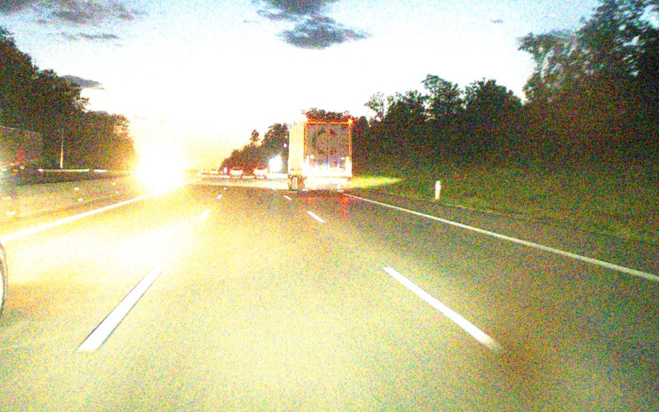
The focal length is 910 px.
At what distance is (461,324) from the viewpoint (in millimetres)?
9219

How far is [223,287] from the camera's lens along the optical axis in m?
11.7

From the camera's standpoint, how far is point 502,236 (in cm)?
2147

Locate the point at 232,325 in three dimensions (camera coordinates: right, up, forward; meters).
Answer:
(-0.95, -1.11, 8.94)

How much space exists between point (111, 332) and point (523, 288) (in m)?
6.07

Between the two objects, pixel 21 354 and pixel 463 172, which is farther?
pixel 463 172

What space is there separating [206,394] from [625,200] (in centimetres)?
2963

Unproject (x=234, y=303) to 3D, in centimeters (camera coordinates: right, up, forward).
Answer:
(-108, -105, 1032)

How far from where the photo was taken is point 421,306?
1050 centimetres

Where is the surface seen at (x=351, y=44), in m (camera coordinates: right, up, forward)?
(1.15, 8.08, 47.57)

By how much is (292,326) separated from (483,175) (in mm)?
45366

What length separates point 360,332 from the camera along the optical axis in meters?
8.78

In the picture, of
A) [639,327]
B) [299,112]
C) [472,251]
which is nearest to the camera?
[639,327]

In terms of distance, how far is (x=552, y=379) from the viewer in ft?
22.8

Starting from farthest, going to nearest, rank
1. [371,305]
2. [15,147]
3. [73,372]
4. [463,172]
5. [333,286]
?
[15,147]
[463,172]
[333,286]
[371,305]
[73,372]

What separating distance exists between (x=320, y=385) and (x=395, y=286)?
5.62 m

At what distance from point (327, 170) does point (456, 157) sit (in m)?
21.6

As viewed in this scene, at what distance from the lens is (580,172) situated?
40251 millimetres

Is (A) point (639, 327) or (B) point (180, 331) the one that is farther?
(A) point (639, 327)

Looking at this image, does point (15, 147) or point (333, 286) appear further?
point (15, 147)

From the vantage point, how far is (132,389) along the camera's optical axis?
6299mm

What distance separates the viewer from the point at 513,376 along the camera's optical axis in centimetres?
704

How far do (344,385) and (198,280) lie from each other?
6148mm
